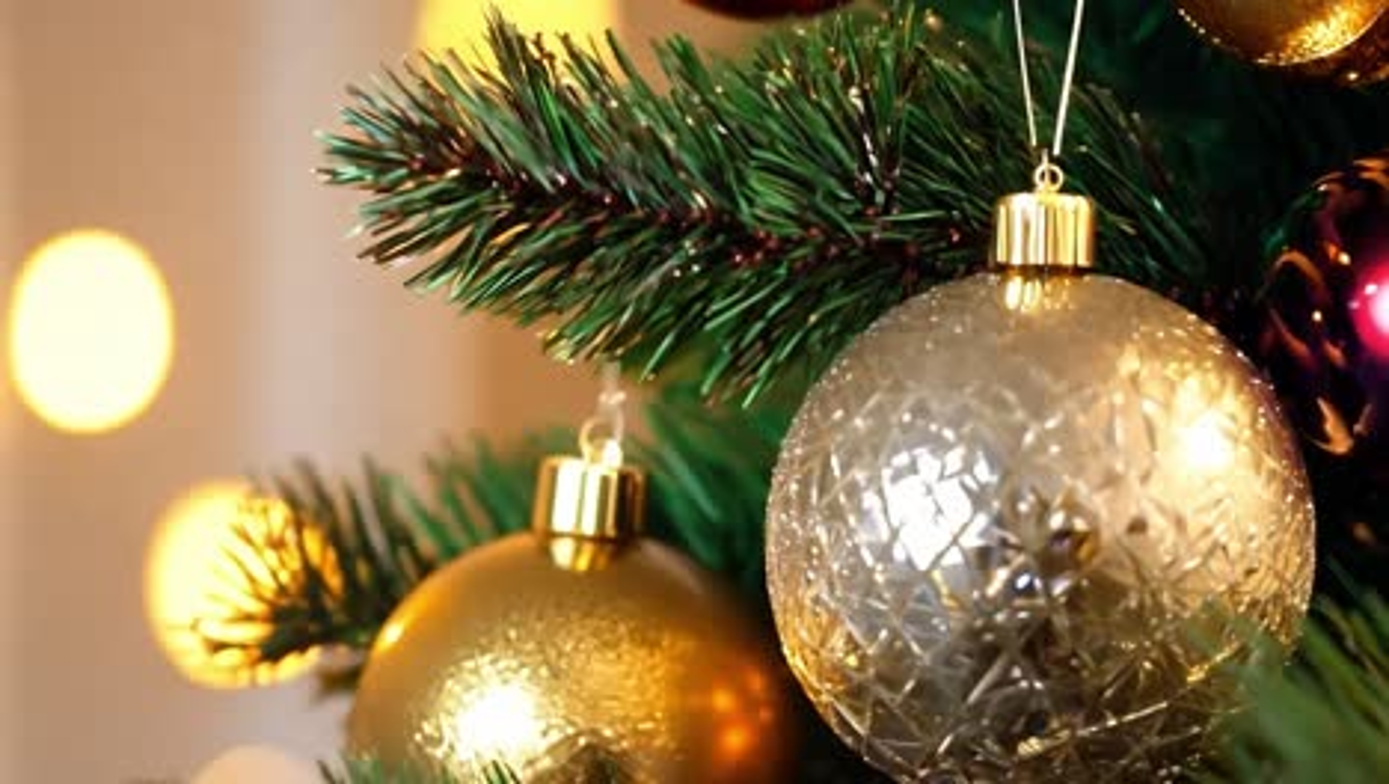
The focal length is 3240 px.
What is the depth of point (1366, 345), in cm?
45.1
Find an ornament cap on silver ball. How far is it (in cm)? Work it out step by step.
Position in the image: (1046, 227)
Endpoints: (995, 242), (1093, 212)
Size in pixels = sqrt((1093 - 995)**2 + (242 - 212)**2) = 102 px
Physical size ~ 1.4 cm
Distance from the camera = focal length * physical size / size in pixels = 3240 * 1.4 / 102 = 44.5 cm
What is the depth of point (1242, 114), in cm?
52.2
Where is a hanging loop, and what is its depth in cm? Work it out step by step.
Position in the image: (606, 423)
Endpoints: (601, 464), (615, 363)
Size in pixels = sqrt((615 - 601)**2 + (464 - 363)**2) = 102 px
Physical size ~ 1.8 cm
Distance from the camera = focal length * physical size / size in pixels = 3240 * 1.8 / 102 = 57.2 cm
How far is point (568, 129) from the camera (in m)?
0.490
